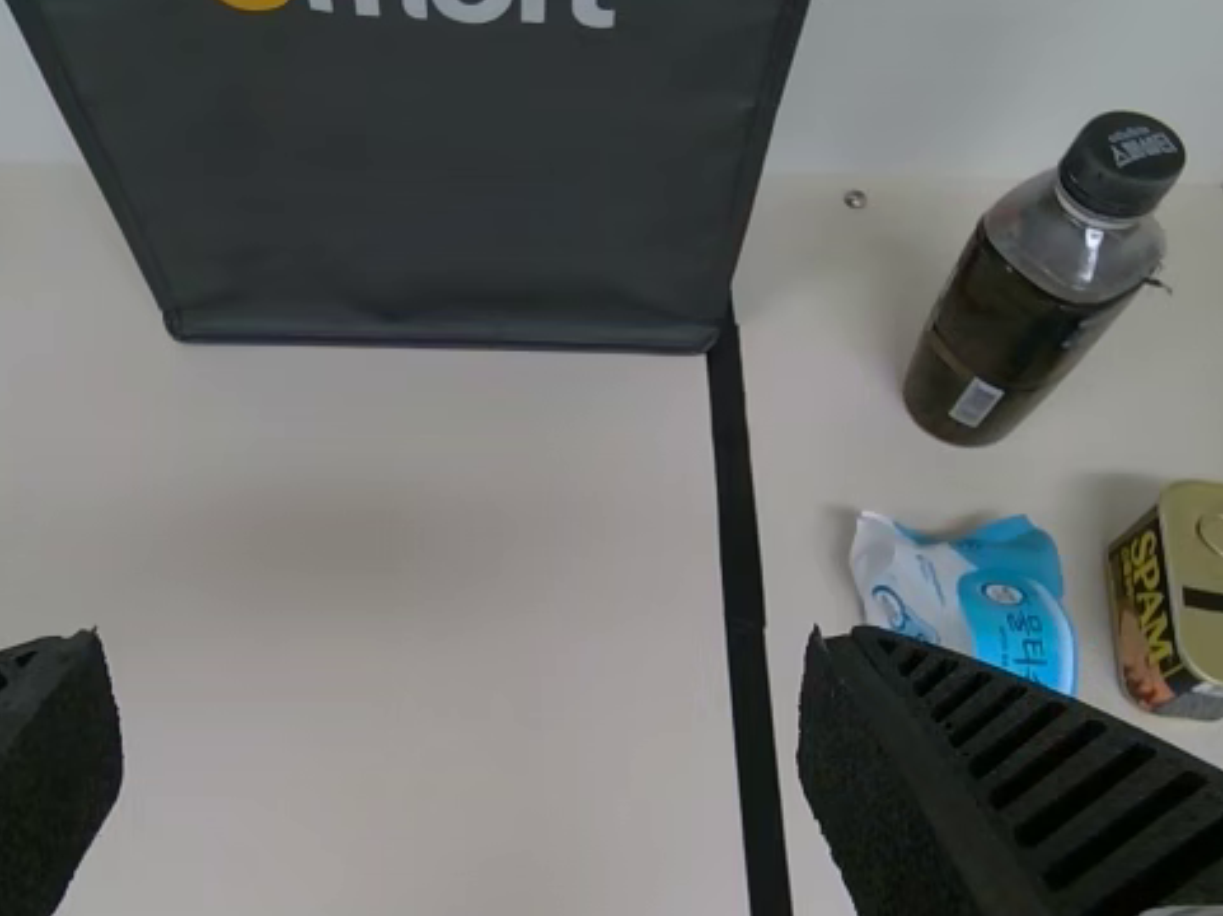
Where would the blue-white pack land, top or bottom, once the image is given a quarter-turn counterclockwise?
Top
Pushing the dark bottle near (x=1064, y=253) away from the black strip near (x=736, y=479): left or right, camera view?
Right
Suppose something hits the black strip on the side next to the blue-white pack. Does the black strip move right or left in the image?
Left
